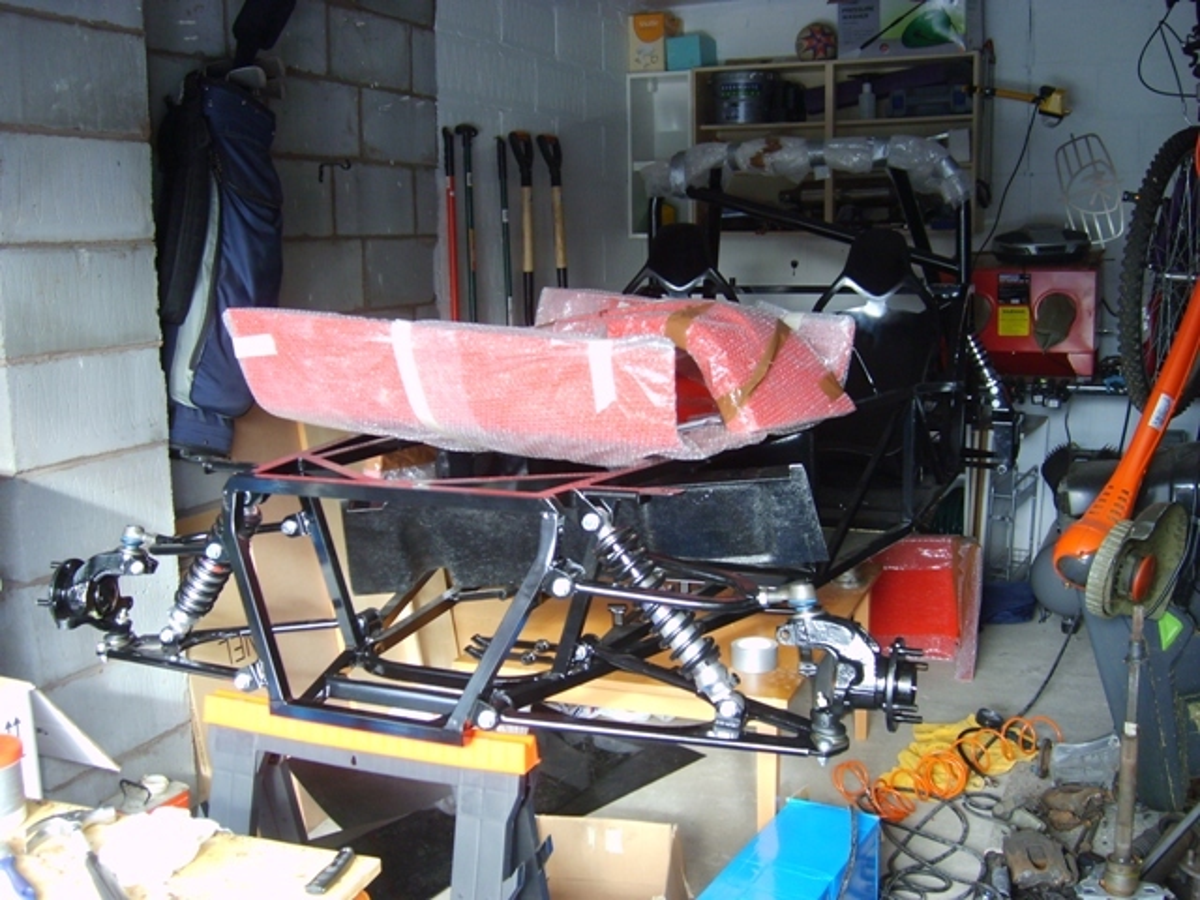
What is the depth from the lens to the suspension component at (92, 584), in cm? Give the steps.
Opposite edges: (143, 528), (105, 636)
Physical size parallel to the image plane ≈ 20.9 cm
Size in the image = √((143 - 105)² + (636 - 528)²) = 114 px
Focal length ≈ 1210 px
Depth = focal length × physical size / size in the image = 1210 × 20.9 / 114 = 221.8 cm
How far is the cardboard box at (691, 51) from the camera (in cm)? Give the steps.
Opposite edges: (665, 51), (716, 51)
Physical size parallel to the image plane ≈ 22.9 cm
Size in the image = 716 - 665 = 51 px
Depth = focal length × physical size / size in the image = 1210 × 22.9 / 51 = 543.3 cm
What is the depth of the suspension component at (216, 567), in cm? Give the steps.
Opposite edges: (246, 506), (168, 646)
Physical size parallel to the image plane ≈ 27.3 cm
Size in the image = √((246 - 168)² + (646 - 506)²) = 160 px
Depth = focal length × physical size / size in the image = 1210 × 27.3 / 160 = 206.5 cm
